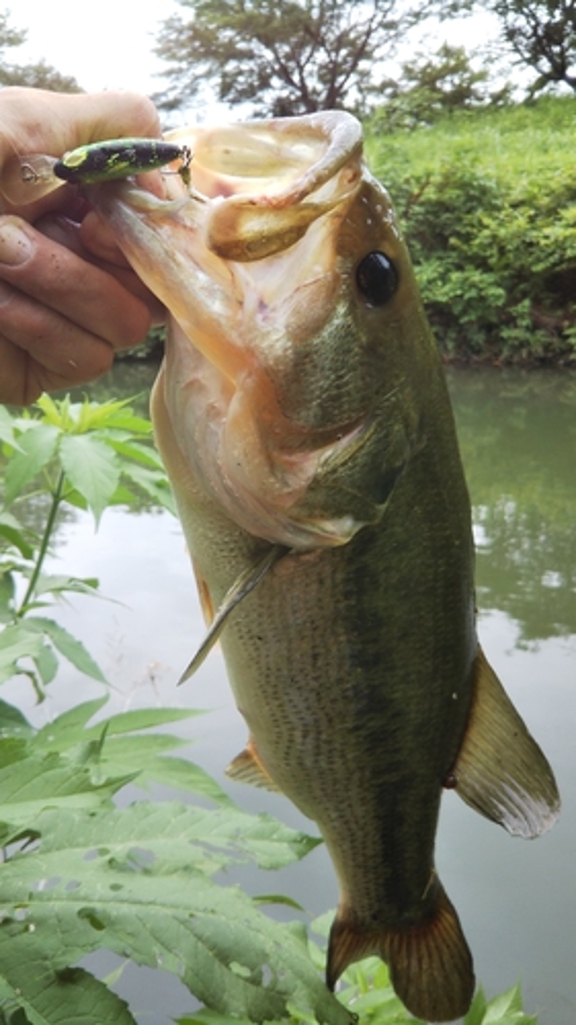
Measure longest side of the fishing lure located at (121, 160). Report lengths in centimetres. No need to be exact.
5
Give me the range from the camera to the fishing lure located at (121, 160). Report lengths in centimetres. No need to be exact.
46
